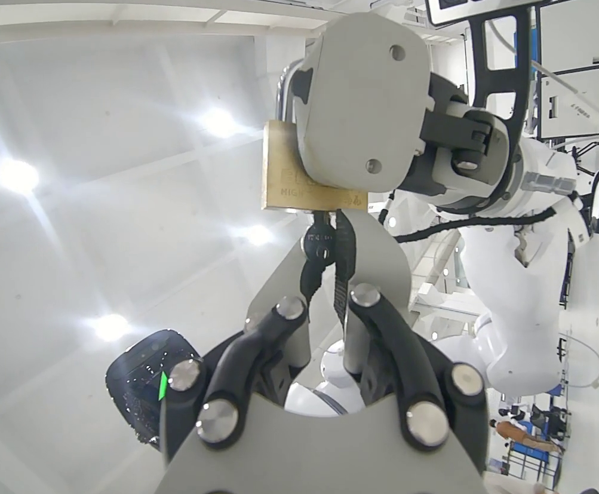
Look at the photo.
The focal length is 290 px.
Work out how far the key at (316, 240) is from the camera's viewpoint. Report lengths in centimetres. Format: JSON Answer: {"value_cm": 11.8}
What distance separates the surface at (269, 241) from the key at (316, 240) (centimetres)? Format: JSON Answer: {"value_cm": 387.7}
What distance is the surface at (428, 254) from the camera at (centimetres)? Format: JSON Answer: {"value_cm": 570.4}
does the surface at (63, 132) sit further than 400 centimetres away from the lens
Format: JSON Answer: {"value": false}
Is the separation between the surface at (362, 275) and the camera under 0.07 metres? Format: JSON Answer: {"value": false}
